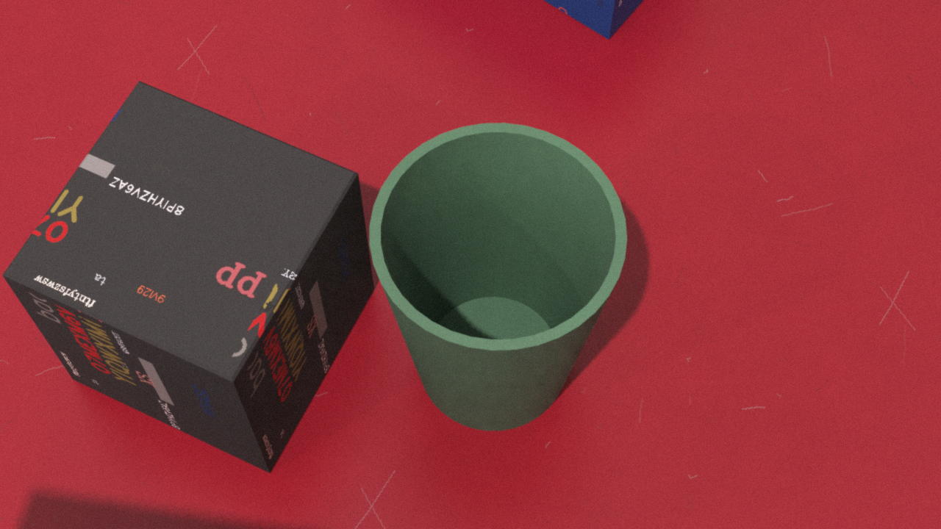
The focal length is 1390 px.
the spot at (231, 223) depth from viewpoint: 37.9 centimetres
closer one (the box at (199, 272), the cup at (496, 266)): the box
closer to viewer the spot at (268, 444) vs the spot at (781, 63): the spot at (268, 444)
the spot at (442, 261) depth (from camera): 42.1 centimetres
